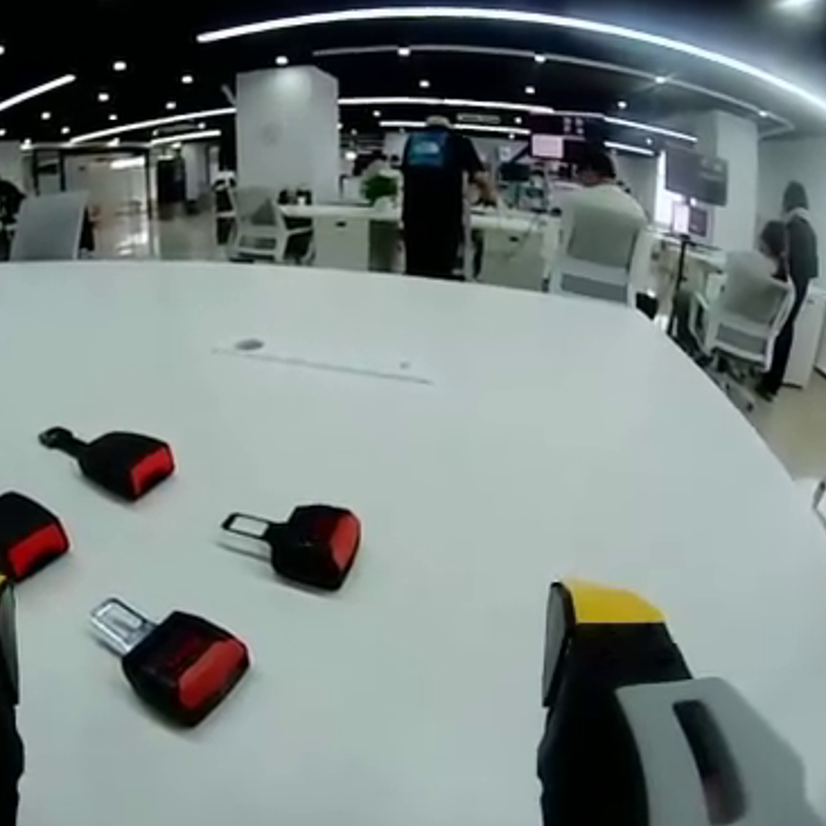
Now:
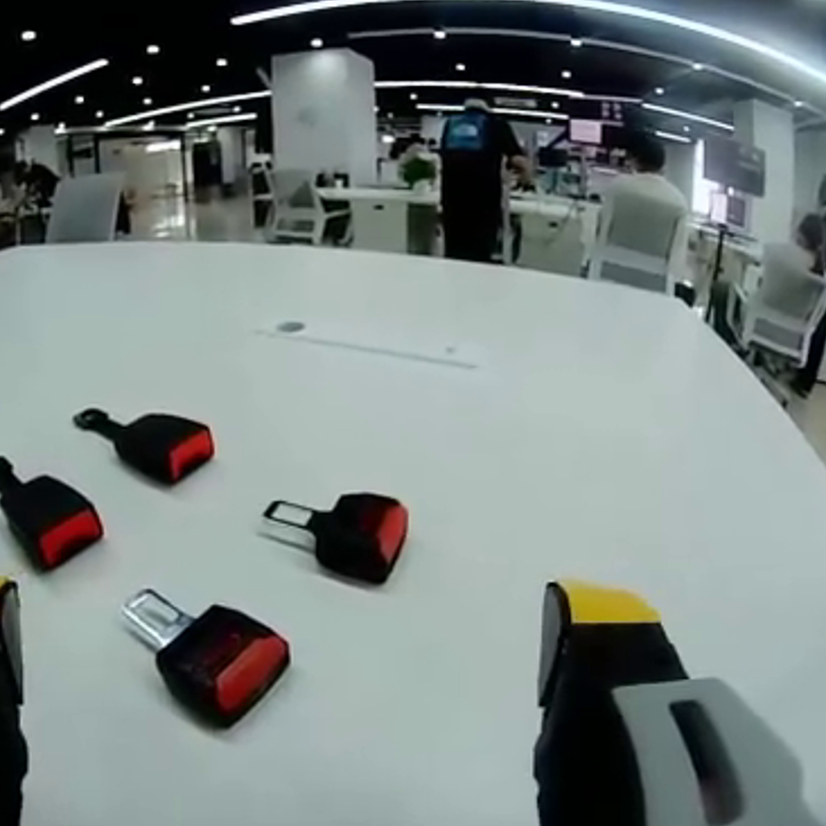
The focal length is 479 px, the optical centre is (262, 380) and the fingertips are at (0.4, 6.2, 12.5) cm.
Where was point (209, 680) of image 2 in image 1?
[172, 682]
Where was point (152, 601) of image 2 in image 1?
[117, 609]
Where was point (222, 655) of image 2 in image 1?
[184, 657]
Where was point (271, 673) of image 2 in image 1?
[231, 676]
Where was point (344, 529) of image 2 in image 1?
[298, 538]
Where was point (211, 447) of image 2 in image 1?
[171, 464]
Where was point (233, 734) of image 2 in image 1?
[197, 734]
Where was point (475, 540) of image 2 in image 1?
[428, 547]
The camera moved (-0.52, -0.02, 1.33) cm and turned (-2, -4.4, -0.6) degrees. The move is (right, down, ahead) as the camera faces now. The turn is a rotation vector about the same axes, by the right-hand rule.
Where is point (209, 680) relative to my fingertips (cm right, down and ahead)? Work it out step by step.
In image 1: (172, 682)
Lens distortion: too large to triangulate
Depth by eye ≈ 17.7 cm
Right of the camera ≈ -2.3 cm
Down from the camera ≈ 13.0 cm
Offset = (right, down, depth) − fingertips = (-2.3, 13.0, 17.7) − (0.4, 6.2, 12.5) = (-2.7, 6.8, 5.2) cm
Between the fingers? no
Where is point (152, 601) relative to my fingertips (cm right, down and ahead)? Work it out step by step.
In image 1: (117, 609)
Lens distortion: too large to triangulate
Depth by eye ≈ 24.1 cm
Right of the camera ≈ -6.1 cm
Down from the camera ≈ 12.3 cm
Offset = (right, down, depth) − fingertips = (-6.1, 12.3, 24.1) − (0.4, 6.2, 12.5) = (-6.5, 6.1, 11.6) cm
Between the fingers? no
